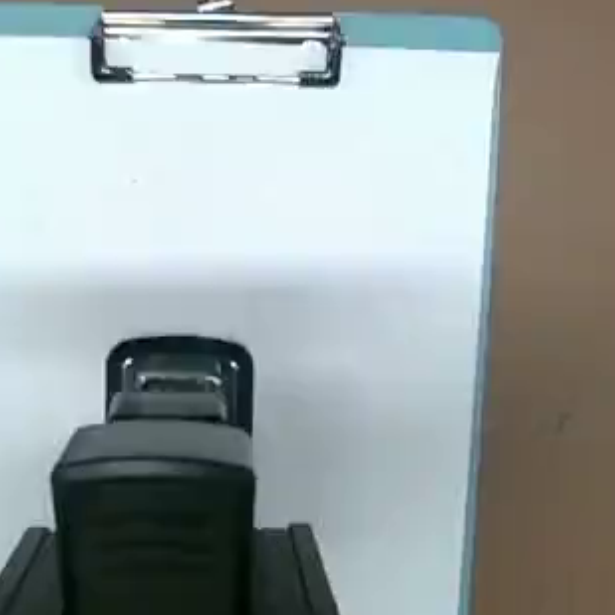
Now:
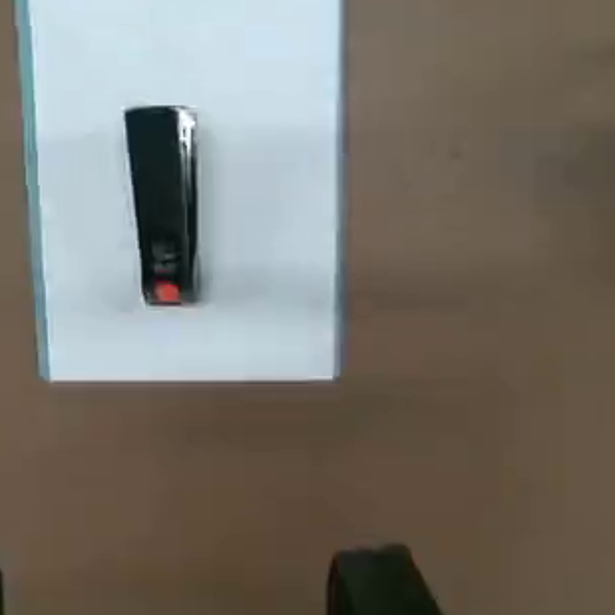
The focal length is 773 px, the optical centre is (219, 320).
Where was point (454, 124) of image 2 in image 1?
out of view
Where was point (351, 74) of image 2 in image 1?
[505, 256]
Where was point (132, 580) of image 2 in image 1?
out of view
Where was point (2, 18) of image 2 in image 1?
out of view
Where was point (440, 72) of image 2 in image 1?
out of view
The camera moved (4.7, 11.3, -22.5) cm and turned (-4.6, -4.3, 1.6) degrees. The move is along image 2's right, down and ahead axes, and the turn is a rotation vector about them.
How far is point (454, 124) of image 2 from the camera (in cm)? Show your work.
Same point in image 1: out of view, so can't triangulate
Estimated depth ≈ 52.4 cm
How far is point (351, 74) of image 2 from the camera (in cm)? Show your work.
Same point in image 1: (505, 256)
Lens distortion: small
Corrected for the turn = (505, 256) rotated by (4.6, 4.3, -1.6) degrees = (574, 181)
Shift in x = 574 − 351 = 223 px
Pixels from centre = 574 − 219 = 355 px
Depth = (focal length × move right − pixels from centre × move ahead) ÷ shift = (773 × 4.7 − 355 × (-22.5)) ÷ 223 = (3633.1 − (-7987.5)) ÷ 223 = 11620.6 ÷ 223 = 52.1 cm
